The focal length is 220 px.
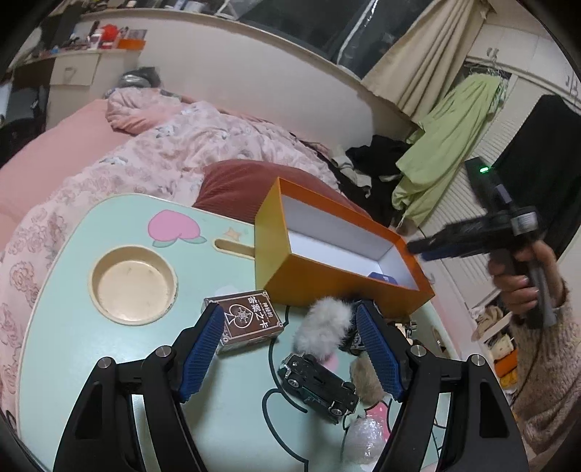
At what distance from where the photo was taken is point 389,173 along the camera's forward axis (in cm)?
117.3

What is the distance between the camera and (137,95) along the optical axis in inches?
23.63

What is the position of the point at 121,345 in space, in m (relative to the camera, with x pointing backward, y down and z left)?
(-0.113, 0.069, 0.119)

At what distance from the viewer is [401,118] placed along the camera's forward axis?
1185 mm

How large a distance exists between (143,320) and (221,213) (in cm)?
16.6

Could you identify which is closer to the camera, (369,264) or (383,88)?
(369,264)

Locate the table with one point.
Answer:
(72,290)

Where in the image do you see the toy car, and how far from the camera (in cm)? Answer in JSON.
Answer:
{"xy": [318, 387], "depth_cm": 14.1}

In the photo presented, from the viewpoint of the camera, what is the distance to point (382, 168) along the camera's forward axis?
1.189 meters

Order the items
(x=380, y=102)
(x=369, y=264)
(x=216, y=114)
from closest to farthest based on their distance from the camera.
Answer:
1. (x=369, y=264)
2. (x=216, y=114)
3. (x=380, y=102)

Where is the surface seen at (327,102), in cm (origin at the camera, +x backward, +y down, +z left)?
(-113.2, -87.1, -22.1)

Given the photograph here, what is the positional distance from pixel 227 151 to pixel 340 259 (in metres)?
0.396

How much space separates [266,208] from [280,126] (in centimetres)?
106.3

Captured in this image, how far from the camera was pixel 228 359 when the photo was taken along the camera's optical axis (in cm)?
15.0

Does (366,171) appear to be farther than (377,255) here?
Yes

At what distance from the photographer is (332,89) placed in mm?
1074

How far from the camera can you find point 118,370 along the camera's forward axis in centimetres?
5.8

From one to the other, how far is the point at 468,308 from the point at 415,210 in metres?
0.566

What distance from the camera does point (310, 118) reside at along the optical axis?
1203mm
